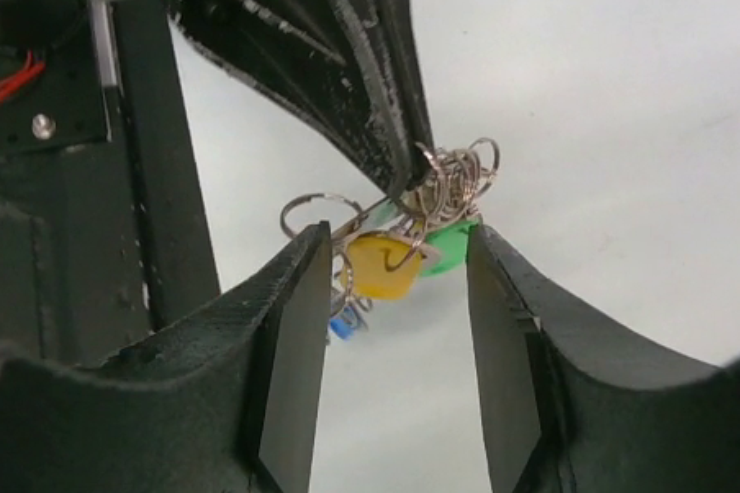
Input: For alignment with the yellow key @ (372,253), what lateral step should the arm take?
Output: The left-right offset of the yellow key @ (372,253) with respect to the end effector is 8 mm left.
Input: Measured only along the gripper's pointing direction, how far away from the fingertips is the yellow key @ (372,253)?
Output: The approach depth from the fingertips to the yellow key @ (372,253) is about 16 mm.
